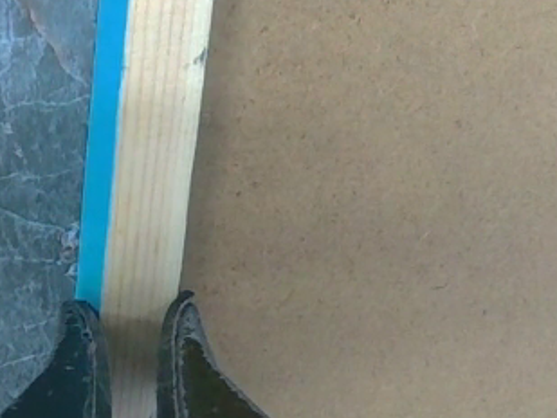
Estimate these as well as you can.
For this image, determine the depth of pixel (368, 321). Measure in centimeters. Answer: About 18.1 centimetres
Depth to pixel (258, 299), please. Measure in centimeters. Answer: About 16.7 centimetres
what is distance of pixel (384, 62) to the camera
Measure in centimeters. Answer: About 16.2 centimetres
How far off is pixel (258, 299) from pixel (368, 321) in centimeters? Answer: About 2.8 centimetres
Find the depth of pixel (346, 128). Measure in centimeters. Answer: About 16.3 centimetres
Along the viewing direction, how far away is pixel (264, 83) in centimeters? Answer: About 15.3 centimetres
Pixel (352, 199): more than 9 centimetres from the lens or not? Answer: Yes
